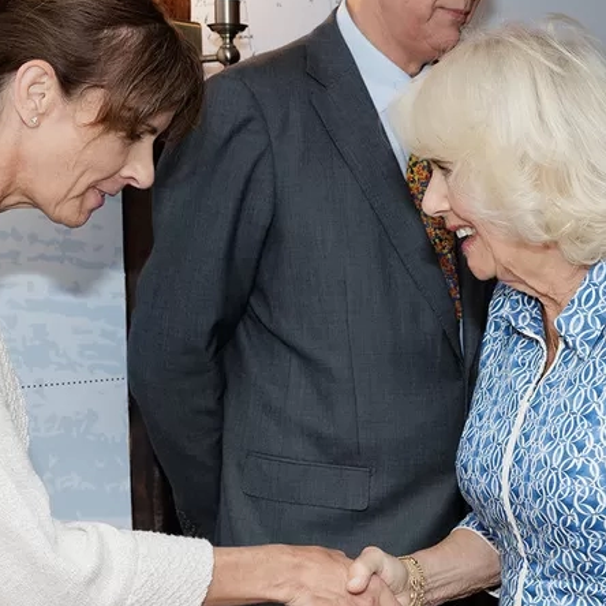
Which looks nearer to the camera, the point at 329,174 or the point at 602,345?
the point at 602,345

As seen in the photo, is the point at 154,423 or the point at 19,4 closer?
the point at 19,4

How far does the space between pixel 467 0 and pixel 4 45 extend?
117 cm

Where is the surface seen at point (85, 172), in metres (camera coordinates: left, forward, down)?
(0.24, 1.75, -0.15)

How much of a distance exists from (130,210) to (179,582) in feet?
4.11

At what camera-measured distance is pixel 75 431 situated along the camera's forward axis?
2.71 meters

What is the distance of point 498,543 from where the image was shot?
208 cm

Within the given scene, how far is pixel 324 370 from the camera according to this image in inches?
94.7

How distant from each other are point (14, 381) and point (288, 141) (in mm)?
875

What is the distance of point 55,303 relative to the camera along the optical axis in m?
2.66

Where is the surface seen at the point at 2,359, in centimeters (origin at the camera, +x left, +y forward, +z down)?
(31, 161, 6)

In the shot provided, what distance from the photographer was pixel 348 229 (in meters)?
2.42

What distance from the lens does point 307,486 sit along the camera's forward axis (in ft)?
7.85

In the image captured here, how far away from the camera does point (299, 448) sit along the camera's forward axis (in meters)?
2.41

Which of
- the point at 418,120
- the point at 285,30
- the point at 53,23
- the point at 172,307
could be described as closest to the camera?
the point at 53,23

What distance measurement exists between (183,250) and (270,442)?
0.33m

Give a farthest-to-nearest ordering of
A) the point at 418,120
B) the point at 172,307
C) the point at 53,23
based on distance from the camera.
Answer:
1. the point at 172,307
2. the point at 418,120
3. the point at 53,23

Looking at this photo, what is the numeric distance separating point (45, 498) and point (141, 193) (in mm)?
1346

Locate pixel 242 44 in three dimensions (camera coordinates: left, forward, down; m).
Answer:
(0.11, 2.93, -0.48)

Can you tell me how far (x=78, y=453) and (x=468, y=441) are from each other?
92cm

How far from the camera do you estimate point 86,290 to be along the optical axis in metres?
2.72

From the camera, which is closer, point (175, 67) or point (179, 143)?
point (175, 67)

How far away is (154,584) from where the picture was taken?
162cm
